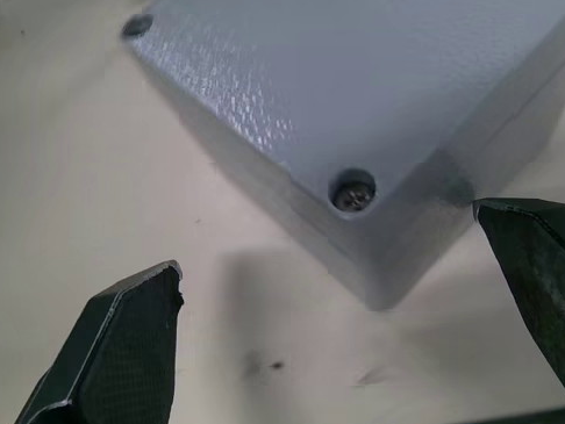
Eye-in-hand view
What's farther from the viewpoint: pixel (229,232) or pixel (272,58)?

pixel (229,232)

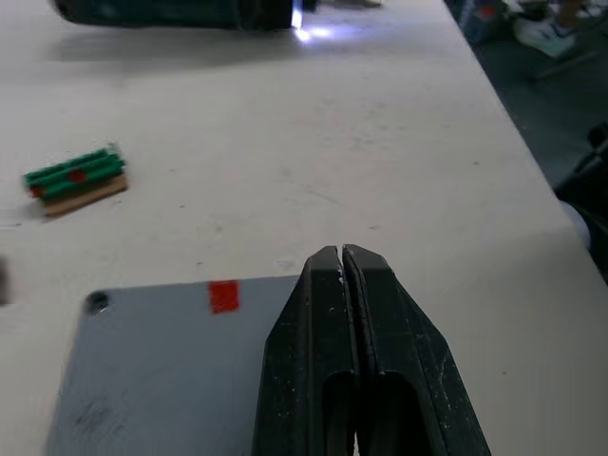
What's farther from the viewpoint: pixel (410,129) or pixel (128,397)?

pixel (410,129)

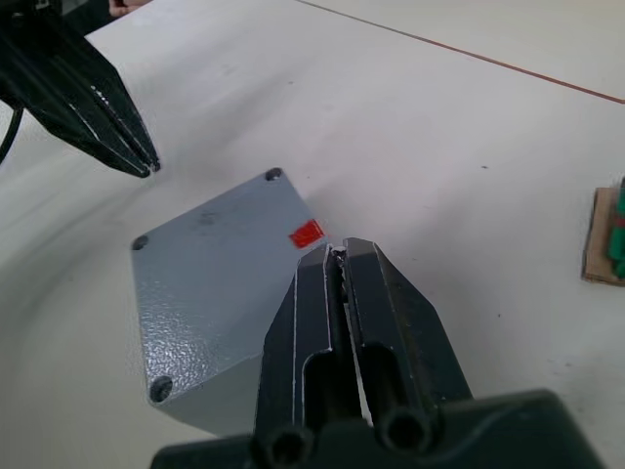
What's farther from the viewpoint: pixel (354,163) or pixel (340,441)?

pixel (354,163)

